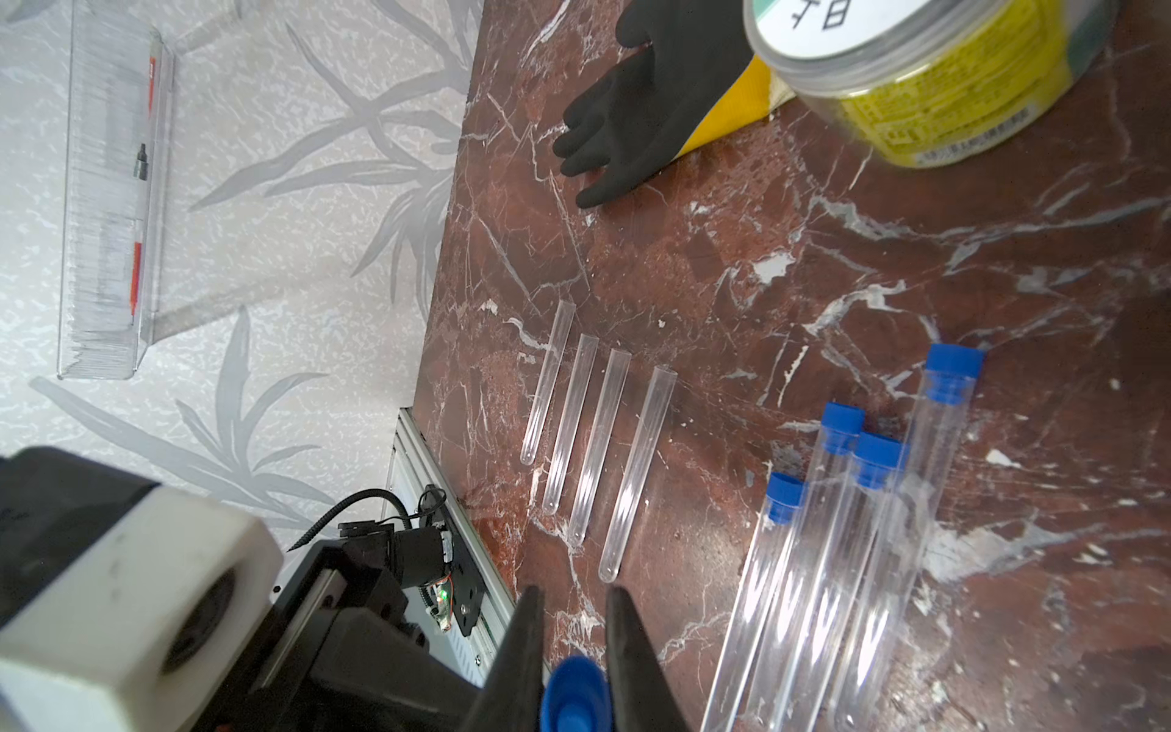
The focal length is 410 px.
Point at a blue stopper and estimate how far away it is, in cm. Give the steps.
Position in the image: (880, 451)
Opposite edges: (869, 488), (882, 436)
Apparent span = √((882 − 869)² + (488 − 436)²) = 54 px
Real span ≈ 2.1 cm
Depth = focal length × real span ÷ apparent span = 410 × 2.1 ÷ 54 = 15.9 cm
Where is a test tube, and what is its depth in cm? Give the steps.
Position in the image: (660, 390)
Opposite edges: (603, 580), (666, 368)
Apparent span = √((666 − 603)² + (580 − 368)²) = 221 px
Real span ≈ 15.2 cm
Depth = focal length × real span ÷ apparent span = 410 × 15.2 ÷ 221 = 28.2 cm
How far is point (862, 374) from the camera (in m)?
0.186
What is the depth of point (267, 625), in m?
0.128
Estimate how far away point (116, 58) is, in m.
0.444
